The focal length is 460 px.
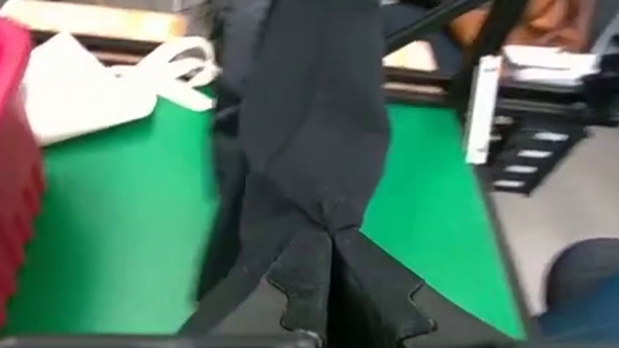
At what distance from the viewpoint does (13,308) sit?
442 millimetres

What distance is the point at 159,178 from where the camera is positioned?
57.2 centimetres

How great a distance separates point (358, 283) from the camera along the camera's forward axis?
76 mm

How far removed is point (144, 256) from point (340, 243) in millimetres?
462

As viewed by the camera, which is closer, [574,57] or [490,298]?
[490,298]

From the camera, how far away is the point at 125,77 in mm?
637

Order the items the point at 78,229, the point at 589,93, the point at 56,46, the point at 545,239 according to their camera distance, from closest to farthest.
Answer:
the point at 78,229
the point at 56,46
the point at 589,93
the point at 545,239

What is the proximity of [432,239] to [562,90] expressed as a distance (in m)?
0.409

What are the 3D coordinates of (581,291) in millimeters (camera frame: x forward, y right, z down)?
(740, 415, 181)

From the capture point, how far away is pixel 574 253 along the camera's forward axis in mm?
829

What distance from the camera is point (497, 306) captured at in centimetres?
54.9

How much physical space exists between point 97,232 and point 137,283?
8.2cm

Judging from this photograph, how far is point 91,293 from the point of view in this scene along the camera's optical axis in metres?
0.469

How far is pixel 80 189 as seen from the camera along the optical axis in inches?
21.30

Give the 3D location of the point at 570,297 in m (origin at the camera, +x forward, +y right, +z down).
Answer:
(0.747, 0.402, 0.191)

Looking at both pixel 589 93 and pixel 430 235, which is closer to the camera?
pixel 430 235

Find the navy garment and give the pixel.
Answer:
[328,210]

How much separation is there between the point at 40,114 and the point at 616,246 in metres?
0.927
